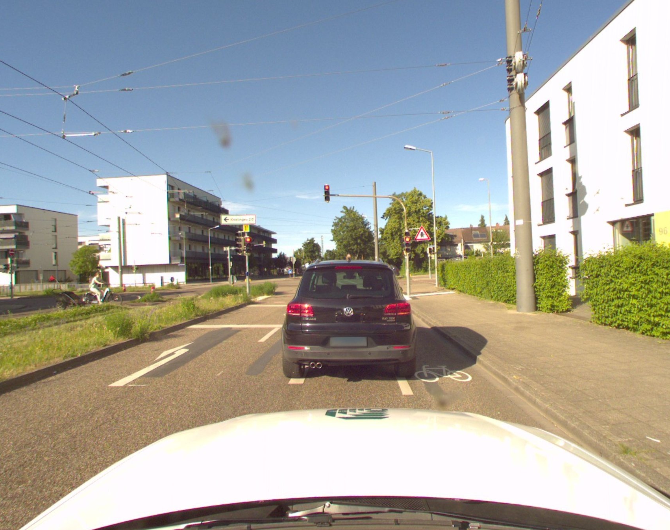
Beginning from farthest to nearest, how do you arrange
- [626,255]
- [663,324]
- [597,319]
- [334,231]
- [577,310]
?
[334,231] > [577,310] > [597,319] > [626,255] > [663,324]

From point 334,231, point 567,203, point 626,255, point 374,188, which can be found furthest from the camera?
point 334,231

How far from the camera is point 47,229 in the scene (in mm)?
66927

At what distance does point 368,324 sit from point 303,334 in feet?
2.71

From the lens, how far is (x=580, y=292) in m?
8.30

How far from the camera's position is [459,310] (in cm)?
1162

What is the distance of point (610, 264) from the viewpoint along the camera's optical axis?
24.3 ft

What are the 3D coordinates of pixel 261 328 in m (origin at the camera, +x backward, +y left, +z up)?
(-9.79, 1.86, -1.59)

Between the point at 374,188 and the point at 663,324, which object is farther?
the point at 374,188

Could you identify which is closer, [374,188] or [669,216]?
[669,216]

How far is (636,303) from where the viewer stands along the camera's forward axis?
22.6 ft

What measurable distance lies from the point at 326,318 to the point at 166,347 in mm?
4536

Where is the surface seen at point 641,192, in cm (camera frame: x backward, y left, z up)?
(-1138, -947, 221)

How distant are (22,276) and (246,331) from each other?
70769mm

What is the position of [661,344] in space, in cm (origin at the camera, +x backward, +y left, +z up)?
(-585, -518, -124)

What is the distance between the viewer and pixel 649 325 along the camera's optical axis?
659cm

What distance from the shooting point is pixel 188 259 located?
60271mm

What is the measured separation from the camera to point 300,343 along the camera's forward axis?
16.0 ft

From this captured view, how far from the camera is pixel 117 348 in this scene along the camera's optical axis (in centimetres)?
755

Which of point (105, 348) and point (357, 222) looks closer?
point (105, 348)

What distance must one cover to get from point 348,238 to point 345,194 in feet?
153

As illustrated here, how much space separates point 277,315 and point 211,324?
235 cm

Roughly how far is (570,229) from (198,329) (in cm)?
1400
